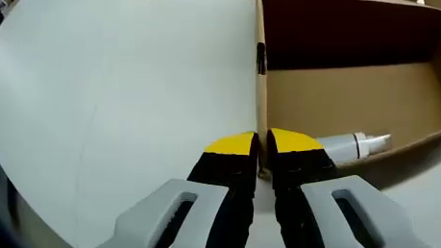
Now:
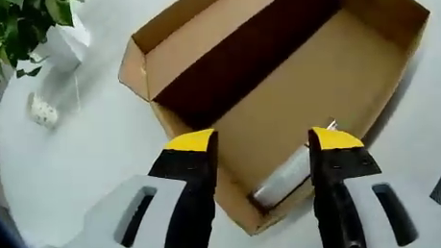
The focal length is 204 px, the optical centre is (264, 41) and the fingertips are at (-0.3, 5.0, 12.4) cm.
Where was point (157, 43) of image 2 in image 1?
out of view
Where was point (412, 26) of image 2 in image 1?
out of view
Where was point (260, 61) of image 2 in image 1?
[349, 49]
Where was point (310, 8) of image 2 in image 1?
[410, 38]
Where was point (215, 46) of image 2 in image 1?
out of view
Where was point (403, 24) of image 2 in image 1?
out of view
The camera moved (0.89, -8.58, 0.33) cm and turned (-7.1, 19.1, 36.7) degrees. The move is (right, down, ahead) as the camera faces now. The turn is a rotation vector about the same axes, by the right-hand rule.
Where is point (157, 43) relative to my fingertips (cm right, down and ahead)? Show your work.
Same point in image 1: out of view, so can't triangulate
Depth by eye ≈ 29.7 cm
Right of the camera ≈ -17.5 cm
Down from the camera ≈ 0.3 cm
From the fingertips = (right, down, depth) − fingertips = (-17.5, 0.3, 29.7) − (-0.3, 5.0, 12.4) = (-17.2, -4.7, 17.3) cm
If I closed now, would that point be between the fingertips? no
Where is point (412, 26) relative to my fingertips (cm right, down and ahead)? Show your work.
Same point in image 1: out of view, so can't triangulate
Depth by eye ≈ 21.7 cm
Right of the camera ≈ 19.6 cm
Down from the camera ≈ -2.0 cm
From the fingertips = (right, down, depth) − fingertips = (19.6, -2.0, 21.7) − (-0.3, 5.0, 12.4) = (19.9, -7.0, 9.3) cm
If I closed now, would that point be between the fingertips? no
